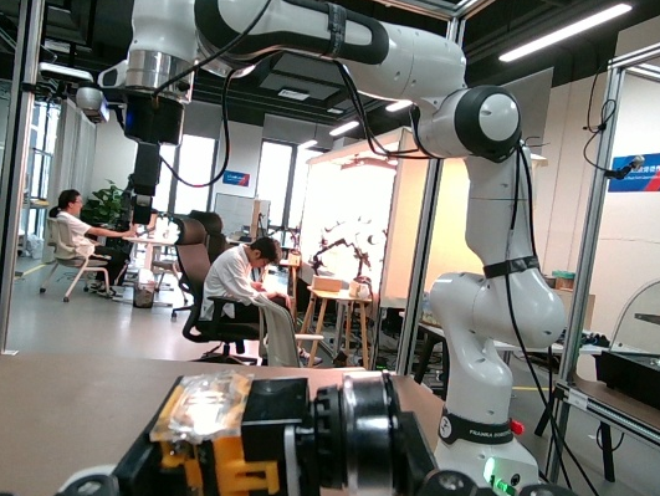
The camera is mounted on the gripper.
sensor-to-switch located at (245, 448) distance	12.2 cm
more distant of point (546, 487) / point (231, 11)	point (231, 11)
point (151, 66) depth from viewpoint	58.5 cm
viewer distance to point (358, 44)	65.9 cm
